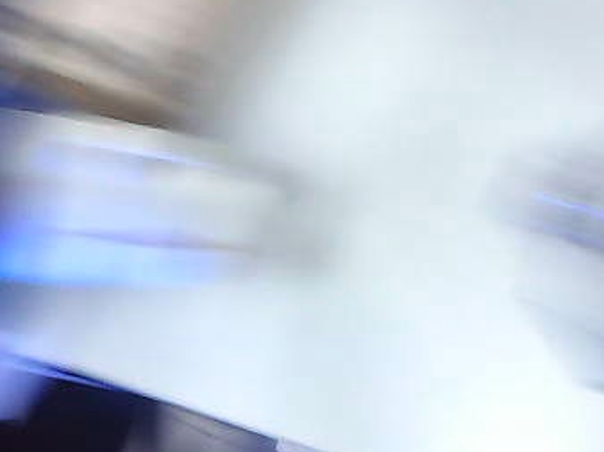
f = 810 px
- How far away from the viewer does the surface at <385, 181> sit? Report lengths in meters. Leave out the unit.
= 0.411
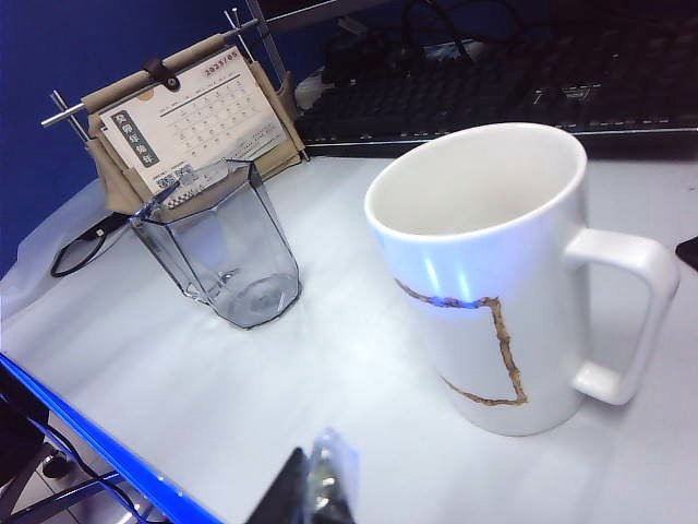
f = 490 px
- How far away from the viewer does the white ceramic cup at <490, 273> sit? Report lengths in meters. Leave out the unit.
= 0.167
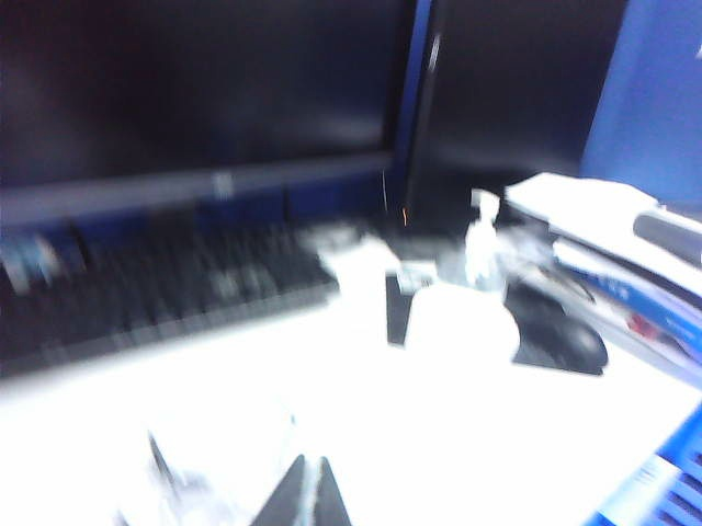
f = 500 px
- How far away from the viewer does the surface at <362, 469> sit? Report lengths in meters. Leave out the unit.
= 0.395
